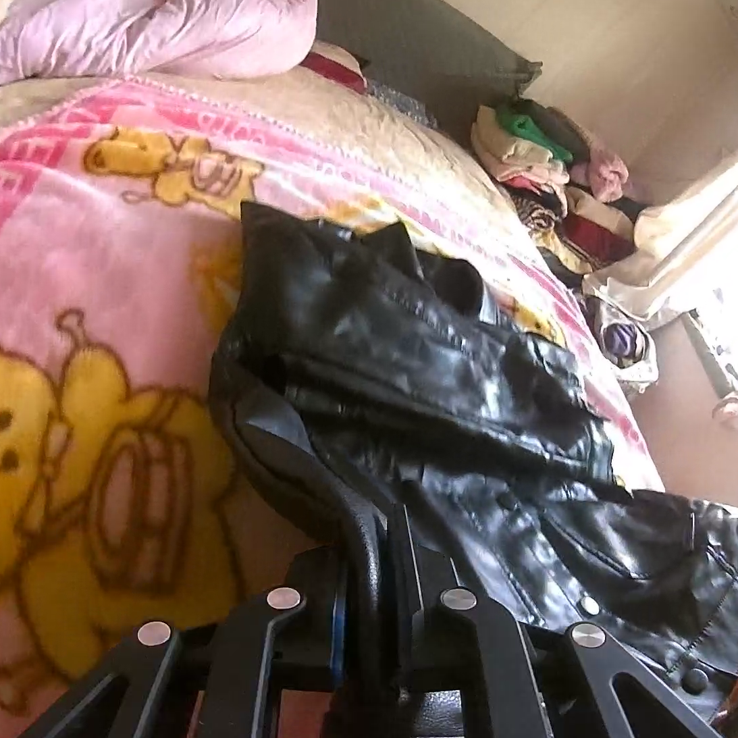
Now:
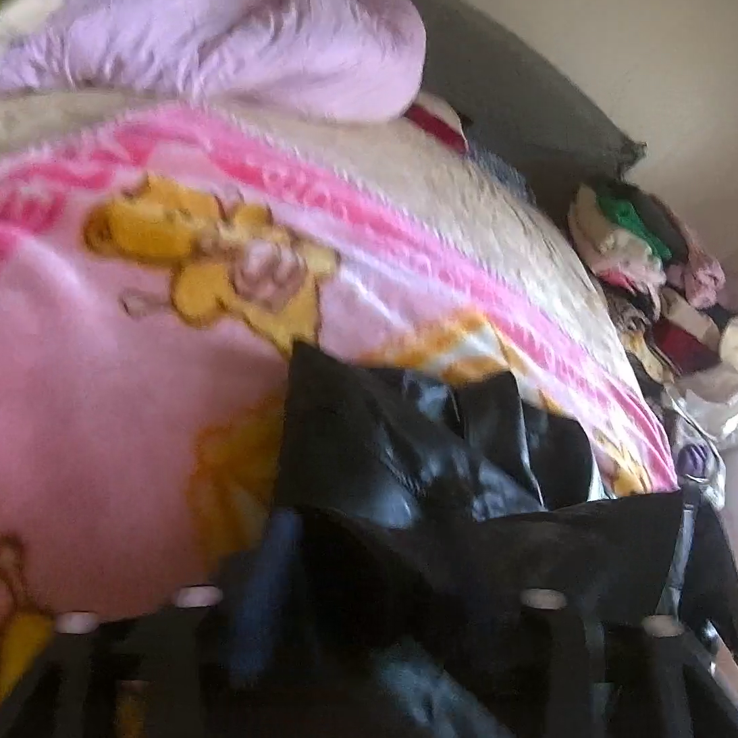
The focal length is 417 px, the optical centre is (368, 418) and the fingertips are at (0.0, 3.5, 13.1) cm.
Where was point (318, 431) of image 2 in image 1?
[264, 236]
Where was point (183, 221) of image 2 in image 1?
[153, 150]
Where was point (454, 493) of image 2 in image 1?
[359, 268]
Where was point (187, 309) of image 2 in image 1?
[166, 198]
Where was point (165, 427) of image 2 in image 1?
[167, 252]
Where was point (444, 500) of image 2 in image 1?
[352, 271]
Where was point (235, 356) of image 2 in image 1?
[204, 219]
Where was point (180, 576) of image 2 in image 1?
[189, 323]
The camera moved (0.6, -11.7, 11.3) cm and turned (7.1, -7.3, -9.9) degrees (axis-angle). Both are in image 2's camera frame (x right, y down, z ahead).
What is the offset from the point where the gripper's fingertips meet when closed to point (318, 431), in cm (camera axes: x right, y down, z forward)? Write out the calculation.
In image 1: (264, 236)
Lens distortion: too large to triangulate
Depth ≈ 20.2 cm
Right of the camera = (x - centre x) · depth / focal length = (318 - 368) · 20.2 / 417 = -2.4 cm
Down from the camera = (y - centre y) · depth / focal length = (431 - 418) · 20.2 / 417 = 0.6 cm
From the fingertips = (right, down, depth) - fingertips = (-2.4, 0.6, 20.2) - (0.0, 3.5, 13.1) = (-2.4, -2.9, 7.1) cm
Between the fingers? no
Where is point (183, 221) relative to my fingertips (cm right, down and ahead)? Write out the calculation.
In image 1: (153, 150)
Lens distortion: too large to triangulate
Depth ≈ 26.2 cm
Right of the camera ≈ -13.7 cm
Down from the camera ≈ -14.7 cm
From the fingertips = (right, down, depth) - fingertips = (-13.7, -14.7, 26.2) - (0.0, 3.5, 13.1) = (-13.7, -18.2, 13.1) cm
Between the fingers? no
